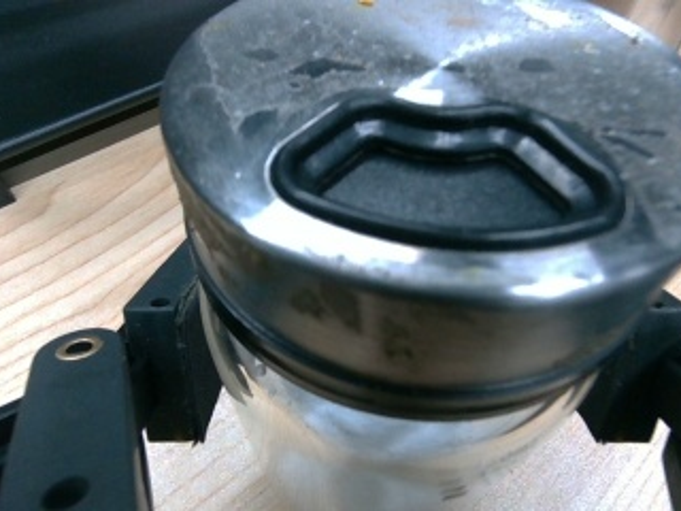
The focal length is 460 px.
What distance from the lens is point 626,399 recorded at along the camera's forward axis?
0.079 m

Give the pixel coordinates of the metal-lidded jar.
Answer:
(445,213)

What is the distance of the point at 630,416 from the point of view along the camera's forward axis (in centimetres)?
8.1

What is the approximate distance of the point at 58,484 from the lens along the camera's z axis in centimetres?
5.4

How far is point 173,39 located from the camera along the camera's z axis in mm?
288

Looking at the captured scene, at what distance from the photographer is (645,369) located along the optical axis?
77 millimetres

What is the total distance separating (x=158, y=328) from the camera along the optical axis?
79 mm
